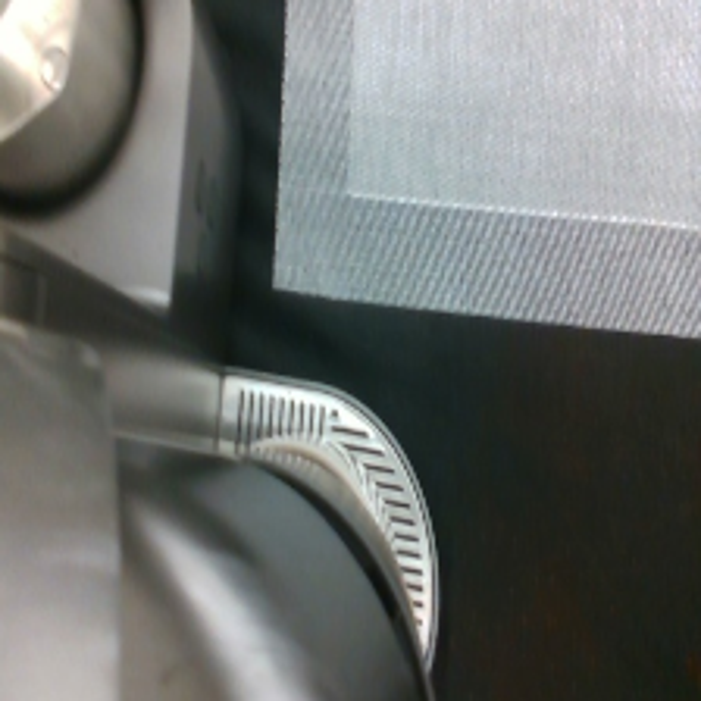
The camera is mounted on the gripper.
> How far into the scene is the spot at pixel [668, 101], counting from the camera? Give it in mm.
It's roughly 453 mm from the lens.
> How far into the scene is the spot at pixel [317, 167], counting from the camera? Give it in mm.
It's roughly 455 mm from the lens.
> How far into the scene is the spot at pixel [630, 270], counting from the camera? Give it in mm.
It's roughly 448 mm from the lens.
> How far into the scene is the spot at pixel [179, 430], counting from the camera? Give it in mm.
It's roughly 352 mm from the lens.
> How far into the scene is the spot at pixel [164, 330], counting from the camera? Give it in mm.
It's roughly 313 mm from the lens.
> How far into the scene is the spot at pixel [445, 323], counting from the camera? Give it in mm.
It's roughly 448 mm from the lens.
